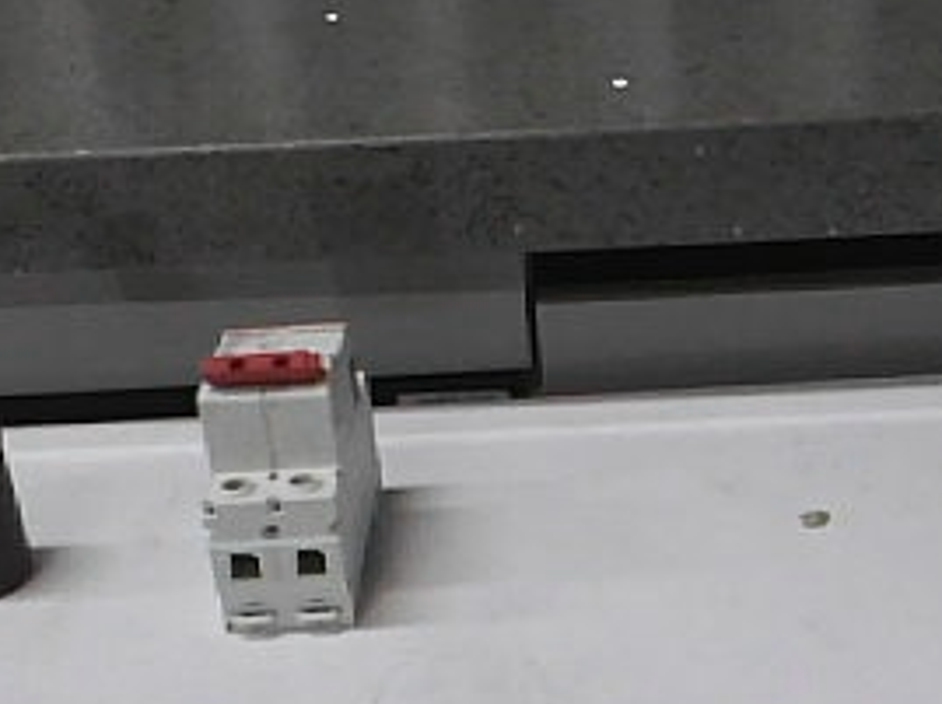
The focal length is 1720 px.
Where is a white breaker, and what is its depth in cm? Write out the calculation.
Pixel: (288, 509)
Edges: (280, 327), (299, 627)
Size in the image = √((299 - 280)² + (627 - 327)²) = 301 px
True size ≈ 8.4 cm
Distance from the camera = focal length × true size / size in the image = 1720 × 8.4 / 301 = 48.0 cm
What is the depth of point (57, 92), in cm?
59.9
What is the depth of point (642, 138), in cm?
53.2
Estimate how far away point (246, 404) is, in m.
0.454
